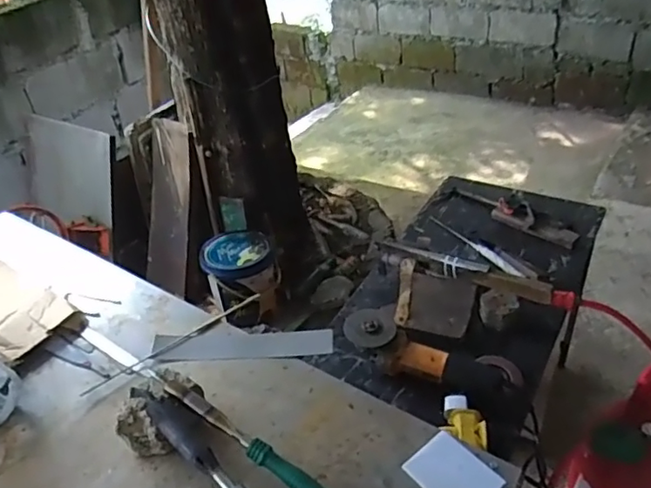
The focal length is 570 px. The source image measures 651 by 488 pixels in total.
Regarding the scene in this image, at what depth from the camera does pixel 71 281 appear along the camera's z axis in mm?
1101

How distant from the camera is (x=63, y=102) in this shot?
2.135m

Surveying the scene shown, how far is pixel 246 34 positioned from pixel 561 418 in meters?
1.405

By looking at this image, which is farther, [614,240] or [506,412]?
[614,240]

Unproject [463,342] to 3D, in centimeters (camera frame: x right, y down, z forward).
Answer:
(26.7, 19.2, 111.0)

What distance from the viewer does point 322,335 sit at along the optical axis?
0.944 meters

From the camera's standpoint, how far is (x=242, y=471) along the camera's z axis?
0.748 m

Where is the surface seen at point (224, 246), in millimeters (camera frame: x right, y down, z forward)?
(-317, 7, 1783)

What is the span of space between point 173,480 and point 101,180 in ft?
4.446

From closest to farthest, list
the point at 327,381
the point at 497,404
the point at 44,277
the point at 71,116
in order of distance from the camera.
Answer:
the point at 327,381
the point at 497,404
the point at 44,277
the point at 71,116

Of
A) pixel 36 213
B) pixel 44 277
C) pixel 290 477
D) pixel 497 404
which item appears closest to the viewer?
pixel 290 477

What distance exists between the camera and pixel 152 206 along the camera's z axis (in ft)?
6.572

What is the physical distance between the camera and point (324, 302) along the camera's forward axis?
73.91 inches

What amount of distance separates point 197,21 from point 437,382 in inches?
47.91

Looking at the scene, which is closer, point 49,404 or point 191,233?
point 49,404

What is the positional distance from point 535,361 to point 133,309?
787 millimetres

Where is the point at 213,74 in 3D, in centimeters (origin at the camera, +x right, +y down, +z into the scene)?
(-33.7, -50.7, 170.3)

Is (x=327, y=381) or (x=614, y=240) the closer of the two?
(x=327, y=381)

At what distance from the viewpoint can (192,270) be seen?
1888 mm

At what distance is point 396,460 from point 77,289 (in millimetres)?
687

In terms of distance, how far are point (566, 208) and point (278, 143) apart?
928mm

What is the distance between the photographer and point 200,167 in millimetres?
1813

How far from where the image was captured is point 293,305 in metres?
1.856
